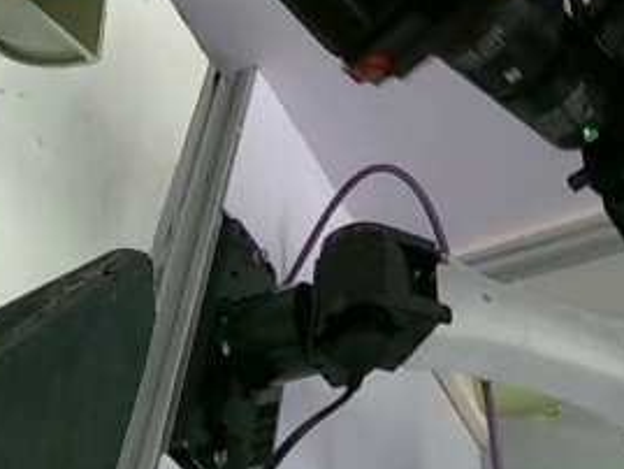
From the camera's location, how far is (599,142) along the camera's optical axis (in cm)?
45.6

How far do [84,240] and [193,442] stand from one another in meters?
0.136

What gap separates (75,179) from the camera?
0.539 meters

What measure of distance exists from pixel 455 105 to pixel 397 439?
33.5cm

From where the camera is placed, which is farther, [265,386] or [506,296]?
[265,386]

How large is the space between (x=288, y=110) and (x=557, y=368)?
38.3cm

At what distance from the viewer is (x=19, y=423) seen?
110mm

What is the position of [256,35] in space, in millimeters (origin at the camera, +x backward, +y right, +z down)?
(-801, -48, -174)

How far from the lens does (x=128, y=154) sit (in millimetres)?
599

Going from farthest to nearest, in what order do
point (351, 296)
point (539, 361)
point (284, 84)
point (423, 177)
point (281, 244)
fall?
point (423, 177), point (284, 84), point (281, 244), point (539, 361), point (351, 296)

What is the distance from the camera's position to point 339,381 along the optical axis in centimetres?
59.6

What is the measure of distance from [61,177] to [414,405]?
57.2 centimetres

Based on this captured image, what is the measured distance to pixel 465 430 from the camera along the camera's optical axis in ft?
3.760

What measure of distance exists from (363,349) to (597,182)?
0.182m

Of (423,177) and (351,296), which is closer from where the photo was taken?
(351,296)

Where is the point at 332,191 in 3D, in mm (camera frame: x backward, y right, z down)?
(-922, 23, -44)

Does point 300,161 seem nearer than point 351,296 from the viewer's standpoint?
No

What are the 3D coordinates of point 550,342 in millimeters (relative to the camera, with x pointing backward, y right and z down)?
(-586, 156, 70)

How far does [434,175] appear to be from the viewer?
908mm

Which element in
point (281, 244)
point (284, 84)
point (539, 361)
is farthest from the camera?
point (284, 84)

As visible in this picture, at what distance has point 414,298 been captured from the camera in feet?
1.839

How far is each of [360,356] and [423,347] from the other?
0.132 feet

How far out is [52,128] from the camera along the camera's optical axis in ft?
1.736
